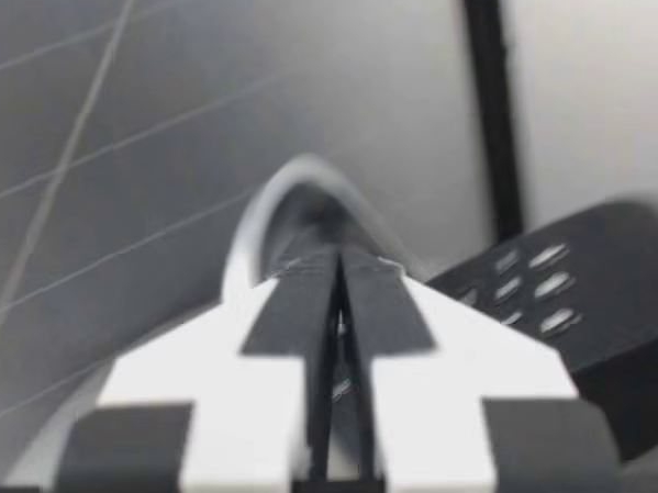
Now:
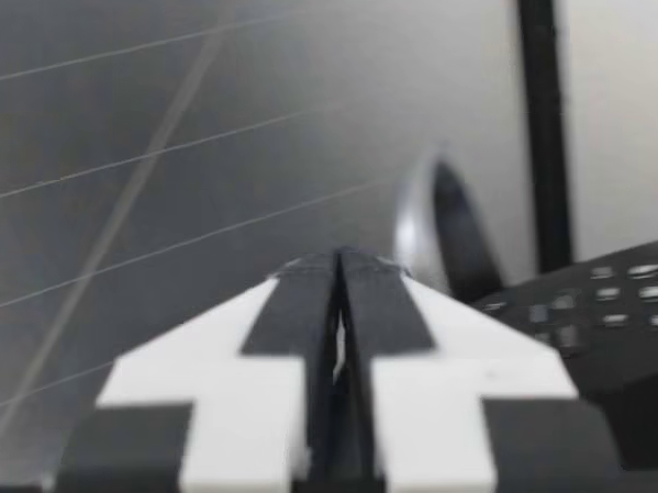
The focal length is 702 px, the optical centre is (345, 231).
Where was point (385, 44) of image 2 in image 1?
[304, 20]
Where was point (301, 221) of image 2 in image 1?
[234, 219]
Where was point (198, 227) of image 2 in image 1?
[121, 239]
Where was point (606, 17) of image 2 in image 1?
out of view
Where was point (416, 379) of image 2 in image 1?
on the gripper
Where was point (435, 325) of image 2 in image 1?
on the gripper
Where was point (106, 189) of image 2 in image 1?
[11, 211]
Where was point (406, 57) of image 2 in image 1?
[330, 32]
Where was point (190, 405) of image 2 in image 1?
on the gripper
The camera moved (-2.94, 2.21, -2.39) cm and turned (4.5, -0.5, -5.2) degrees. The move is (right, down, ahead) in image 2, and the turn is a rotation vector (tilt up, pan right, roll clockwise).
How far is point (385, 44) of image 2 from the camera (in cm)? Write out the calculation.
Same point in image 1: (304, 20)
Lens distortion: small
With the camera's turn undone = (304, 20) rotated by (-4.5, 0.5, 5.2) degrees = (327, 76)
Disparity in x = 327 - 385 = -58 px
Pixels from centre = 327 - 345 = -18 px
Depth = (focal length * move right - pixels from centre * move ahead) / disparity = (702 * (-2.94) - (-18) * (-2.39)) / (-58) = (-2063.88 - 43.02) / (-58) = -2106.9 / (-58) = 36.3 cm
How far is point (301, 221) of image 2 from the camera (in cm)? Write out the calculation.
Same point in image 1: (234, 219)
Lens distortion: small
With the camera's turn undone = (234, 219) rotated by (-4.5, 0.5, 5.2) degrees = (239, 264)
Disparity in x = 239 - 301 = -62 px
Pixels from centre = 239 - 345 = -106 px
Depth = (focal length * move right - pixels from centre * move ahead) / disparity = (702 * (-2.94) - (-106) * (-2.39)) / (-62) = (-2063.88 - 253.34) / (-62) = -2317.22 / (-62) = 37.4 cm
